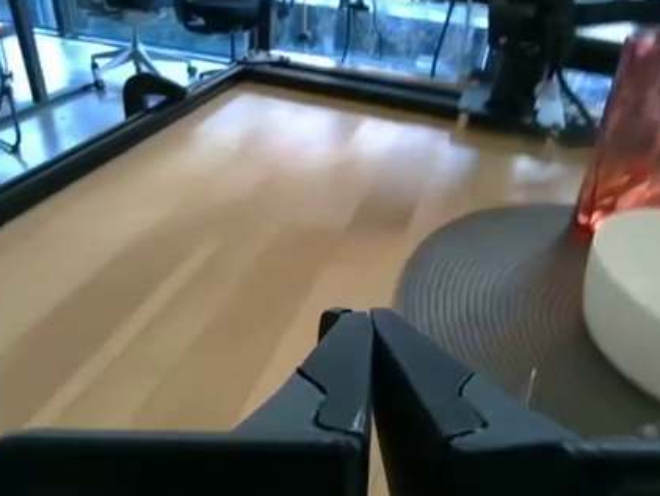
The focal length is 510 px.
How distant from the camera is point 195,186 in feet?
1.511

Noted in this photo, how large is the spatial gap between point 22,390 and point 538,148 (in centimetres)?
57.6

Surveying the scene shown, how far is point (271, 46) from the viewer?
2345 millimetres

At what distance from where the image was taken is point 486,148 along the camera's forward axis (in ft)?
1.968

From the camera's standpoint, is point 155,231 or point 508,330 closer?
point 508,330

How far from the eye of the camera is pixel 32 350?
0.281 m

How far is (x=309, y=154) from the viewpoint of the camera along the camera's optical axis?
538 mm

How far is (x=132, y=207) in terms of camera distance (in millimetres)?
420

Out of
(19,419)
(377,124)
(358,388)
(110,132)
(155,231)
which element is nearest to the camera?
(358,388)

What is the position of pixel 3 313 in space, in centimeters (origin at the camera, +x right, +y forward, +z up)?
(-20.2, 30.4, -4.0)

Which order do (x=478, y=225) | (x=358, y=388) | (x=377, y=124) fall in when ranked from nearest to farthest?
1. (x=358, y=388)
2. (x=478, y=225)
3. (x=377, y=124)

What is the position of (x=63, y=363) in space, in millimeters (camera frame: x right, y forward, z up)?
(-149, 276, -64)

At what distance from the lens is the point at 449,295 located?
1.184 ft

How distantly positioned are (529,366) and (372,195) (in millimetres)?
220

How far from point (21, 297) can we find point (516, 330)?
0.323 m

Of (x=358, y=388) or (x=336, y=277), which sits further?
(x=336, y=277)

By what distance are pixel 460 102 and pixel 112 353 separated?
1.754ft

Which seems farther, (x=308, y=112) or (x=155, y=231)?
(x=308, y=112)

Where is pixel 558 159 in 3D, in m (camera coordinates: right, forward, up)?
(0.262, 0.591, 0.102)

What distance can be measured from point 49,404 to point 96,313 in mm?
70

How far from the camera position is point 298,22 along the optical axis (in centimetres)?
282.4

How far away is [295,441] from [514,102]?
2.205 ft

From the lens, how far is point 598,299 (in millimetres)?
318
